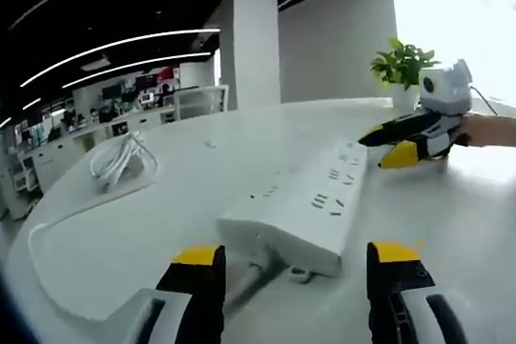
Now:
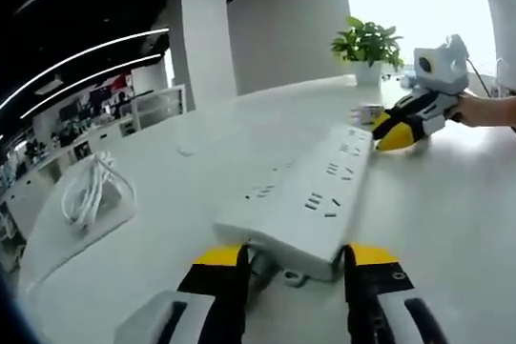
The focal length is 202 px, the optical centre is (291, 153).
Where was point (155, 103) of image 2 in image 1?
[198, 98]
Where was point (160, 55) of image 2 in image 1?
[210, 54]
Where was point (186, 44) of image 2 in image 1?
[235, 47]
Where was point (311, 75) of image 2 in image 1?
[354, 94]
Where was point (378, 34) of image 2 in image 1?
[417, 58]
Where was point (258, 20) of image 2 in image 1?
[307, 32]
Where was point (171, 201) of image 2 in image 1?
[185, 179]
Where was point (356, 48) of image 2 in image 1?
[394, 69]
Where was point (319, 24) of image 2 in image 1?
[367, 43]
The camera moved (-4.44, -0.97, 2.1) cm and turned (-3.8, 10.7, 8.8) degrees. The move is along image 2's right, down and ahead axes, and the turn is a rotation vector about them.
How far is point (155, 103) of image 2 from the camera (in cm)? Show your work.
In image 1: (198, 98)
Lens distortion: too large to triangulate
Depth: about 119.8 cm
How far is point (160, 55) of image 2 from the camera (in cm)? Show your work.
In image 1: (210, 54)
Lens distortion: too large to triangulate
Depth: about 401.8 cm
